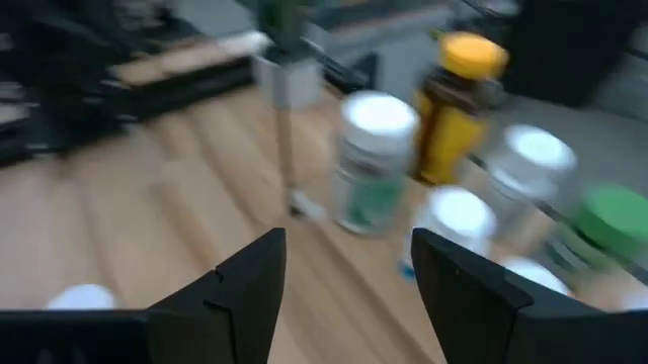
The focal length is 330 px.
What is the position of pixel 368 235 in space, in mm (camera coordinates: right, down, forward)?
(41, 47, 302)

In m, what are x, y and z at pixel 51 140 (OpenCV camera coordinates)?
(-0.341, -0.056, 0.408)

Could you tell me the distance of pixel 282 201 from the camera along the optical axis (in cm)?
38.5

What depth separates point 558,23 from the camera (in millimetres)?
1739

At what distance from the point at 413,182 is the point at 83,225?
0.359 metres

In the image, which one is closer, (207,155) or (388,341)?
(388,341)

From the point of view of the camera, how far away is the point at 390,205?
27.4 cm

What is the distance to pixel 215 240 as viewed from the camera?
0.347 metres

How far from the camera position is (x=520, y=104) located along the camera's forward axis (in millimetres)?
2002

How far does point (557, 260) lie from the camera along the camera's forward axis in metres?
0.237

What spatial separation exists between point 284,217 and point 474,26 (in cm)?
299.8

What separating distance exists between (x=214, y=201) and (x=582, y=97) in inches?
92.70

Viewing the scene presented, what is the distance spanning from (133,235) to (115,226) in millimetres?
24

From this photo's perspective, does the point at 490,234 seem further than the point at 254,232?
No

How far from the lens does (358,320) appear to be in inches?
11.64

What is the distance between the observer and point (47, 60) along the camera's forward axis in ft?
0.746

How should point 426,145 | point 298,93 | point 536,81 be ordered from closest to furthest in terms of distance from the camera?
point 426,145
point 298,93
point 536,81

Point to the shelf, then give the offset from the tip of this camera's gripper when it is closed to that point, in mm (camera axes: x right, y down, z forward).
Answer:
[346, 243], offset (10, 35, 188)
